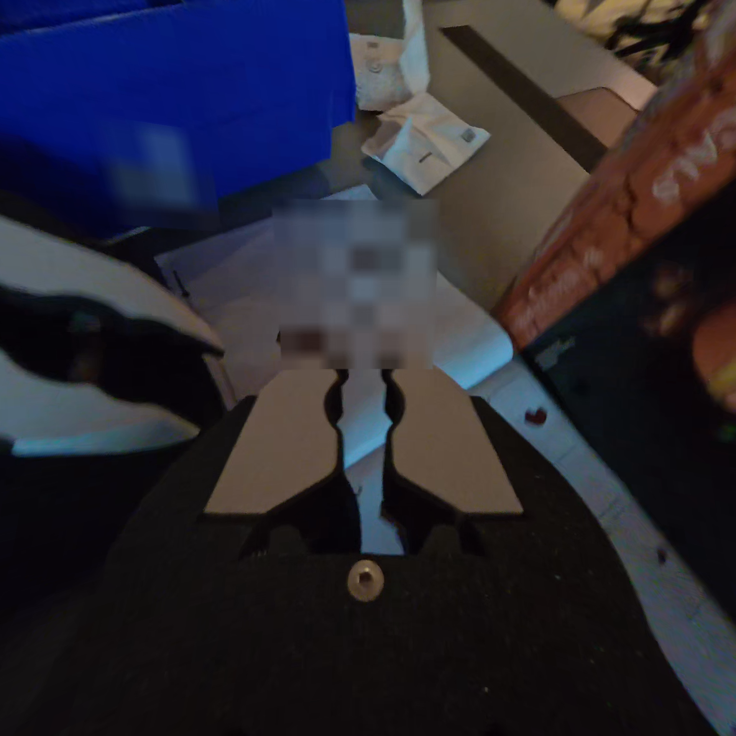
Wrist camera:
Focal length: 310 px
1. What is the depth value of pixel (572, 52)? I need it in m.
0.389
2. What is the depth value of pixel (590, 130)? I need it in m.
0.328
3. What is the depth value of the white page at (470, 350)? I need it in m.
0.203
